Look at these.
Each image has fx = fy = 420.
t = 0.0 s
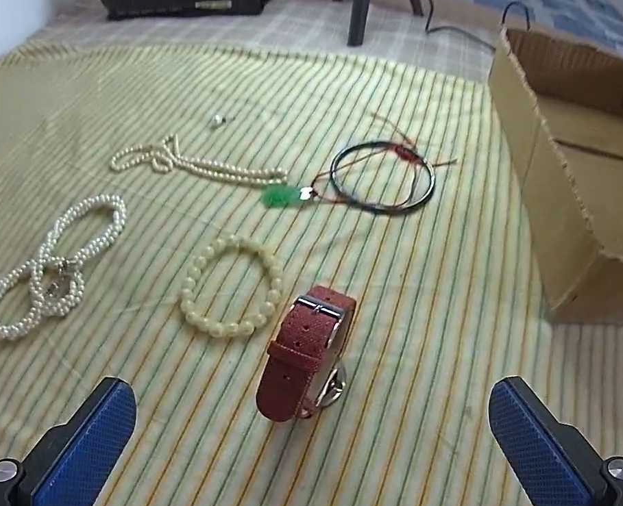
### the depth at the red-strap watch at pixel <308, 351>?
approx. 15.3cm

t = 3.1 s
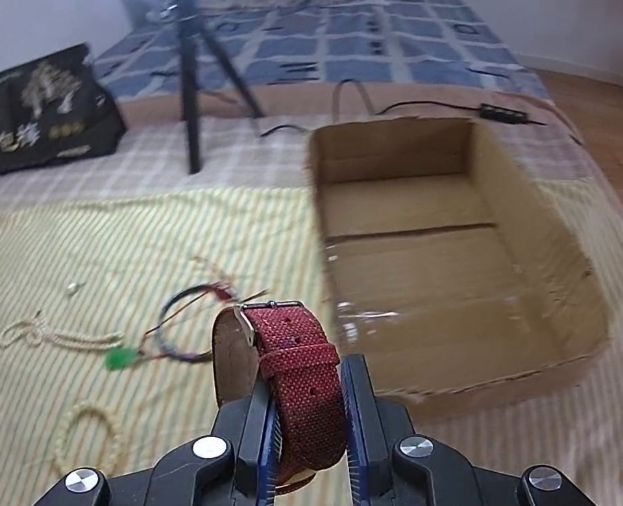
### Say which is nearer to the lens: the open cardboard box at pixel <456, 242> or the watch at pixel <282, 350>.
the watch

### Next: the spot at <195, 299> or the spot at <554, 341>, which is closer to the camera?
the spot at <554, 341>

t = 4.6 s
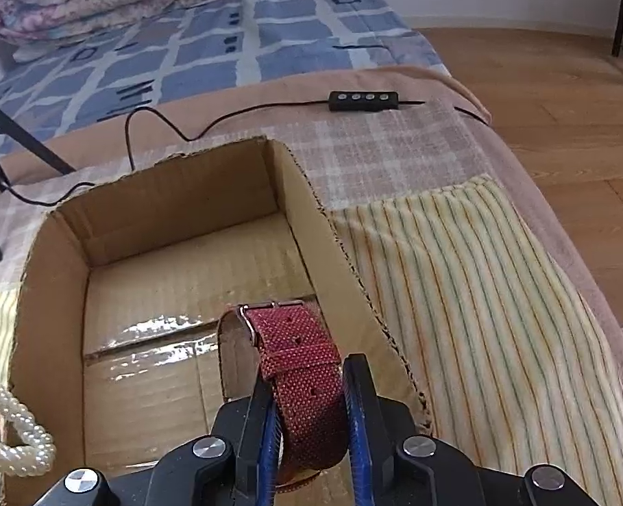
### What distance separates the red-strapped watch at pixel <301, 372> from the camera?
approx. 10.1cm

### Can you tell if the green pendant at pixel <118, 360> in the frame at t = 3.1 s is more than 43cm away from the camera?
no

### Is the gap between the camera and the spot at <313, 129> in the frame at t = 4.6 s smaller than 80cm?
yes

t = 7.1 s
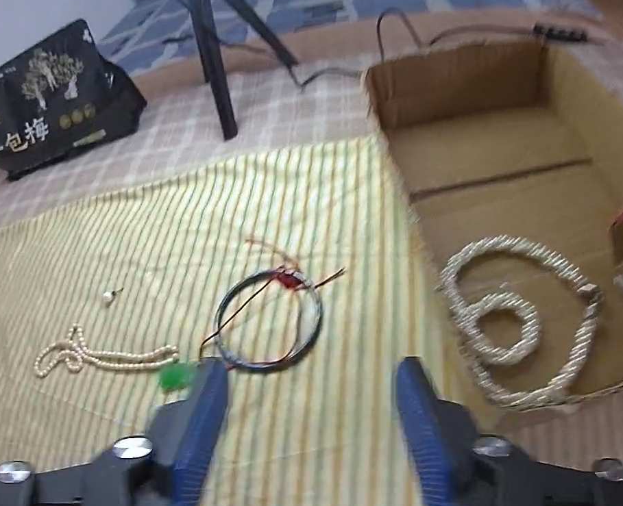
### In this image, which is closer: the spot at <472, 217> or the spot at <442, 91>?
the spot at <472, 217>

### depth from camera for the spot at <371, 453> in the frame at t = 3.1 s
approx. 7.6cm

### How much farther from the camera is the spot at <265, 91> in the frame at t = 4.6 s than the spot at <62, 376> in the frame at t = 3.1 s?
17.3cm

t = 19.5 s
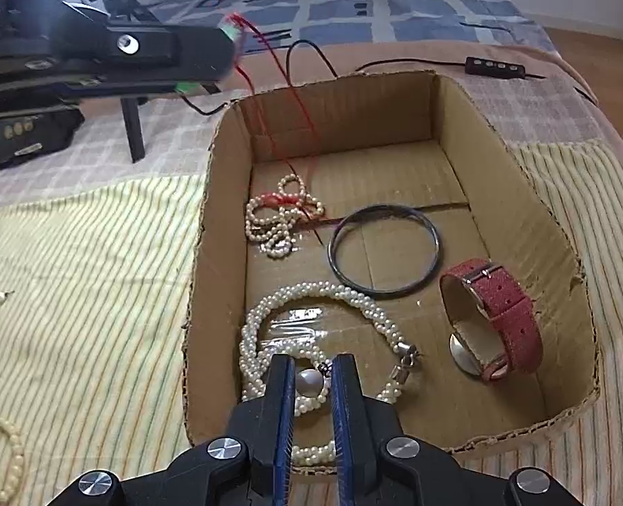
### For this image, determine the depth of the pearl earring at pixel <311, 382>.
approx. 20.6cm

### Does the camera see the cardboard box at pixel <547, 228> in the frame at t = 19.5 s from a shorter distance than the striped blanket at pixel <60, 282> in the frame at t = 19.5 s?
yes

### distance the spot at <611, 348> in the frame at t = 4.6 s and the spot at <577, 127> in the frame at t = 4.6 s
approx. 94.2cm

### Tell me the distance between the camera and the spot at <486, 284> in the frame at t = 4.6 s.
approx. 23.8cm

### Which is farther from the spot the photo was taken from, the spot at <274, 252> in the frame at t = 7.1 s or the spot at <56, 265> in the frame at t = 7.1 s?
the spot at <56, 265> in the frame at t = 7.1 s

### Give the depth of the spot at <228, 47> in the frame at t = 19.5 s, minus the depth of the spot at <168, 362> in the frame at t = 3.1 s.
-16.0cm

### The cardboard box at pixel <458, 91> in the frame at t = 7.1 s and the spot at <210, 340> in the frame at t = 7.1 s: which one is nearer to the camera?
the spot at <210, 340> in the frame at t = 7.1 s

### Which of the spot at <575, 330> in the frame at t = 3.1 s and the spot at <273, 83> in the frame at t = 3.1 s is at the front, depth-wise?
the spot at <575, 330> in the frame at t = 3.1 s

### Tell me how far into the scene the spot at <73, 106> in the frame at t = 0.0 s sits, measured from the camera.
approx. 33.9cm

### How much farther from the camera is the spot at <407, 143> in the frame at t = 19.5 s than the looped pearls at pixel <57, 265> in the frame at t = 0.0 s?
9.4cm

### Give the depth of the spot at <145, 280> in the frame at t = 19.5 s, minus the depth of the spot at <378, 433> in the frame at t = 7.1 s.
8.0cm

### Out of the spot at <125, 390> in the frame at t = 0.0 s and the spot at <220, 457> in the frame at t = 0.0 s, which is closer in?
the spot at <125, 390> in the frame at t = 0.0 s

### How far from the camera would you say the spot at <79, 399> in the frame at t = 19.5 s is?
approx. 22.5cm

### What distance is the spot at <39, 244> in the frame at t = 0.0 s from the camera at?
approx. 24.6cm

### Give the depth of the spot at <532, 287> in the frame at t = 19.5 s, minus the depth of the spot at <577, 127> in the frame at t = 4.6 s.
-70.8cm

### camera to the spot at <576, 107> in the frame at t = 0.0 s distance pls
approx. 33.2cm

